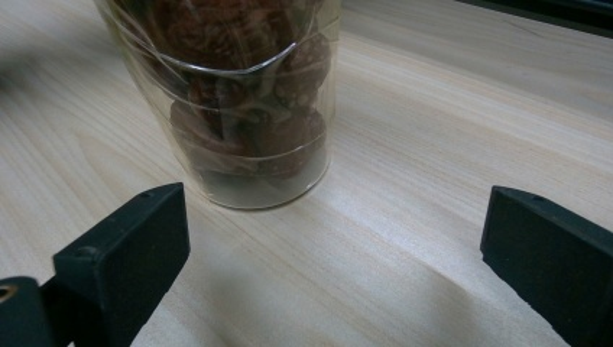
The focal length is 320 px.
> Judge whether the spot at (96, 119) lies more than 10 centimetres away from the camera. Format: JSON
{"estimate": true}
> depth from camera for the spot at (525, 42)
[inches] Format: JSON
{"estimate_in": 7.7}
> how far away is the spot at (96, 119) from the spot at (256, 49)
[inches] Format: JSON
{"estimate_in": 5.2}
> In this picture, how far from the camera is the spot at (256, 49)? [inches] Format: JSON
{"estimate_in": 2.9}
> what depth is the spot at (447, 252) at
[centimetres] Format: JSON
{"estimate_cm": 11.1}
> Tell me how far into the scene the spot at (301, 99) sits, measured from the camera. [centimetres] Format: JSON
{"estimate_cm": 9.3}
